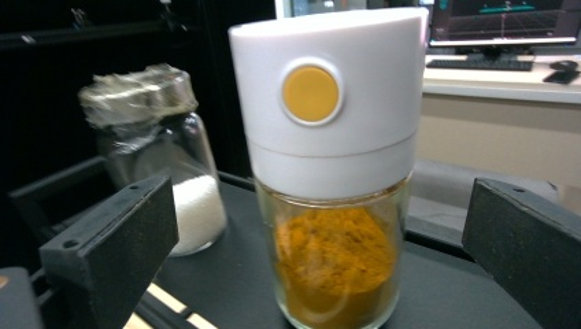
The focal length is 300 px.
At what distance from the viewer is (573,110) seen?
1146 mm

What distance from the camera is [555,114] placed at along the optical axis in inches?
46.54

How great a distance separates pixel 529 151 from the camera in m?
1.289

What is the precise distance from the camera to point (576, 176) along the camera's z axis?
4.025ft
